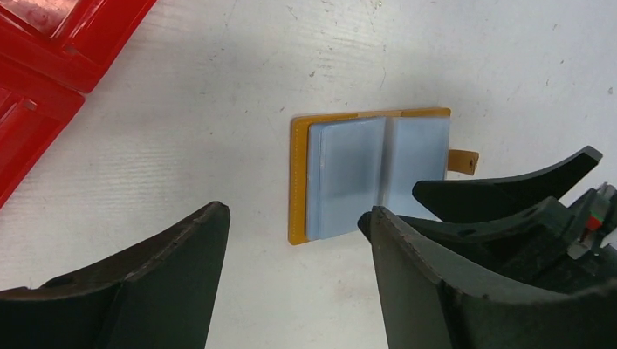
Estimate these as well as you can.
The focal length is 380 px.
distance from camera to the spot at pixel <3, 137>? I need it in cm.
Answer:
Approximately 16.0 centimeters.
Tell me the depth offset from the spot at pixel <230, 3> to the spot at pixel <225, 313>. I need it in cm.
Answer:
Approximately 7.1 centimeters.
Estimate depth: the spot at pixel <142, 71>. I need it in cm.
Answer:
Approximately 21.8 centimeters.
